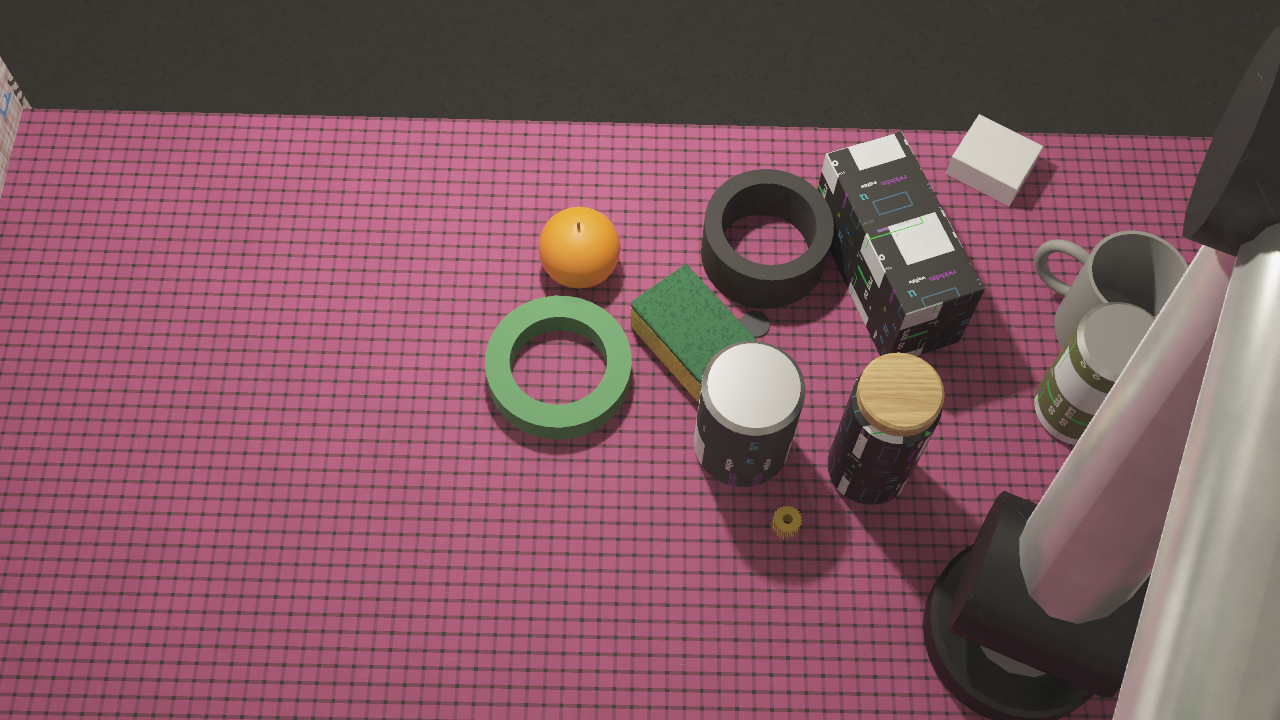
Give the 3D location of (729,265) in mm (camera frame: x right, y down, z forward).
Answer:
(70, -74, 1123)

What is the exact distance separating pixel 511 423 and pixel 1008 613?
407 millimetres

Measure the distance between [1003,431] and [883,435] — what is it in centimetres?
18.6

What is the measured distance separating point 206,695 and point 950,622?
524 millimetres

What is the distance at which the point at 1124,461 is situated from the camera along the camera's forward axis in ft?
2.550

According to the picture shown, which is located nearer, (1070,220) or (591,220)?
(591,220)

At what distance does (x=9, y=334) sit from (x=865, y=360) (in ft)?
2.242

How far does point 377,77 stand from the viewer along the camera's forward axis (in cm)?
214.1

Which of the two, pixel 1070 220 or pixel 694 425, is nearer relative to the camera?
pixel 694 425

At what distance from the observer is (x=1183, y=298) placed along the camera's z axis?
0.705 m

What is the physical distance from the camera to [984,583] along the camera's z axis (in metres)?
0.910

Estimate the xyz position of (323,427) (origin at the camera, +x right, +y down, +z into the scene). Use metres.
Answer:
(-0.246, 0.052, 1.108)

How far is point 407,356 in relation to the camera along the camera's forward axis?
113.6 cm

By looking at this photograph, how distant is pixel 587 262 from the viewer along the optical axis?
3.672 feet

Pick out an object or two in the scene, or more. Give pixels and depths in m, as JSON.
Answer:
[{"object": "can", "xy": [748, 413], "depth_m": 1.000}]

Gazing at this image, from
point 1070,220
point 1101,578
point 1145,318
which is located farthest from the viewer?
point 1070,220

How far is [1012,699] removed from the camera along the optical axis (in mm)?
992

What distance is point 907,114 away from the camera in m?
2.131
